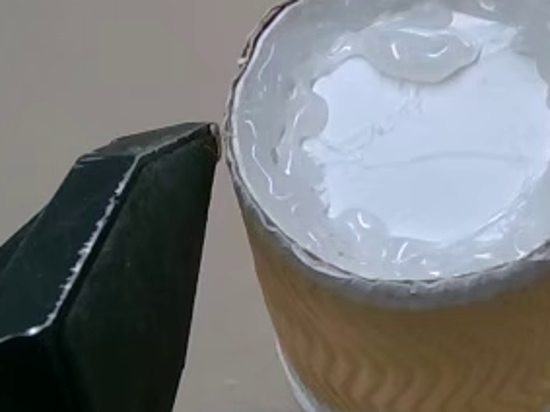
Compared with the spot at <288, 257>, is the spot at <103, 409> closer to the camera? (yes/no)
yes
Compared with the spot at <547, 238>, is the spot at <346, 18> closer to the camera? (yes/no)
no
What's the camera depth reading for the spot at <267, 263>?
11.1 cm
Give the depth of the spot at <360, 381> relative to the camera.
11.4 cm
Can you measure the spot at <267, 263> to the spot at <547, 238>?
3.9 cm
Determine whether the spot at <428, 403> is located at a distance greater than 5 cm from the camera. (yes/no)
yes
Give me the direct distance from the spot at <360, 381> to the spot at <103, 409>.
5.3 cm
